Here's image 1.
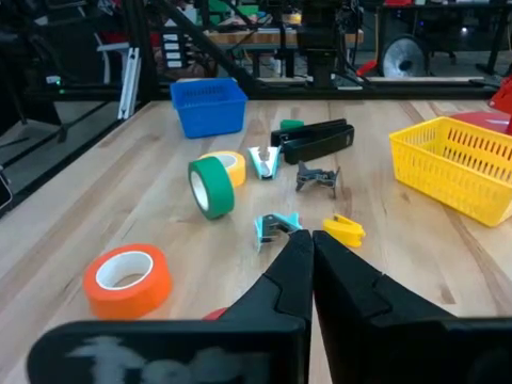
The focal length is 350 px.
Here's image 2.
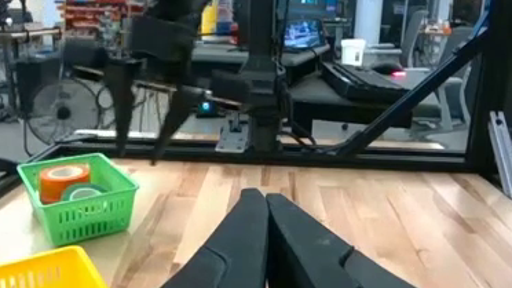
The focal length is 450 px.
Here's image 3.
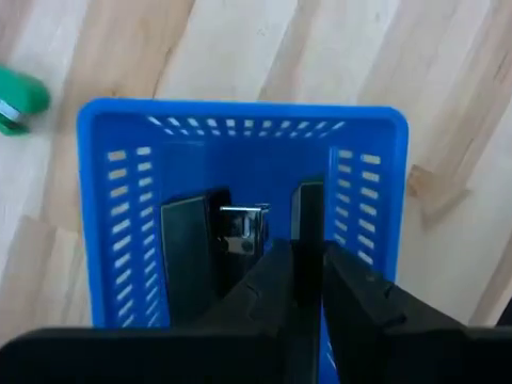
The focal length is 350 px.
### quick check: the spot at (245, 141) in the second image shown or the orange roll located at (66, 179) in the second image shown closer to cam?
The orange roll located at (66, 179) in the second image shown, I think.

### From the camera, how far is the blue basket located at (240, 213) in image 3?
It's 126 mm away.

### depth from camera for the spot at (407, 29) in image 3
193 mm from the camera.

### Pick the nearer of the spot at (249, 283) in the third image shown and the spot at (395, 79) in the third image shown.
The spot at (249, 283) in the third image shown sits closer.

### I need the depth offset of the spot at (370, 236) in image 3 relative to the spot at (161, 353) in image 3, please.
109 mm behind.

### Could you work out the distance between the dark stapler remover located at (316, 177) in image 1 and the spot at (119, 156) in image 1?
294 mm or so.

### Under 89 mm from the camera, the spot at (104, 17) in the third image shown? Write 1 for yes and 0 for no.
0

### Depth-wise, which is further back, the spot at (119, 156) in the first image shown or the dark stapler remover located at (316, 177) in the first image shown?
Farther: the spot at (119, 156) in the first image shown

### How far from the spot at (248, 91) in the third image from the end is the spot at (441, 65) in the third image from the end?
About 3935 mm apart.

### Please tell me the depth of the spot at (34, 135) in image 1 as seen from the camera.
The spot at (34, 135) in image 1 sits about 3032 mm away.

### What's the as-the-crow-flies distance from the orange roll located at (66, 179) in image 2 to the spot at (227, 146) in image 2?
~285 mm

